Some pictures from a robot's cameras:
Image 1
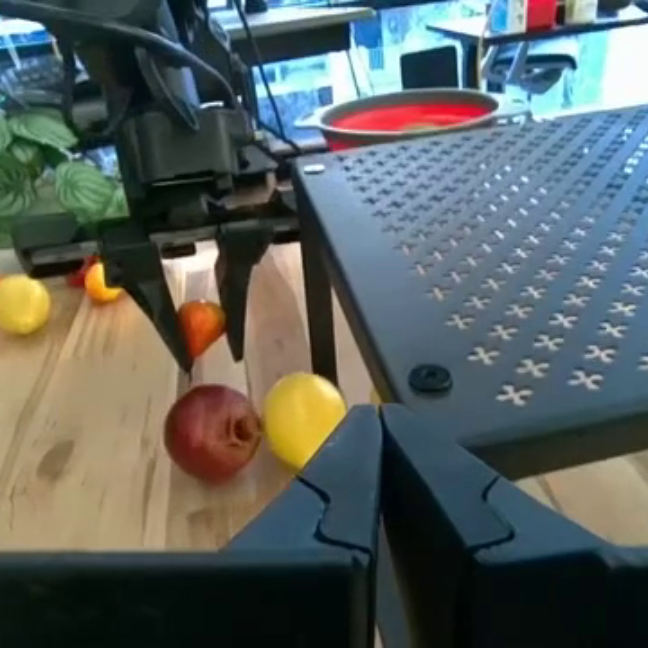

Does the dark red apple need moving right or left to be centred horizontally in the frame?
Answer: right
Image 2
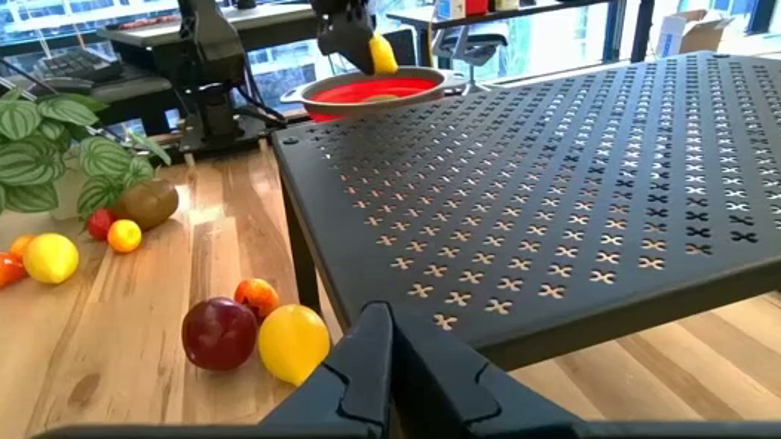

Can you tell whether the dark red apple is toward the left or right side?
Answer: left
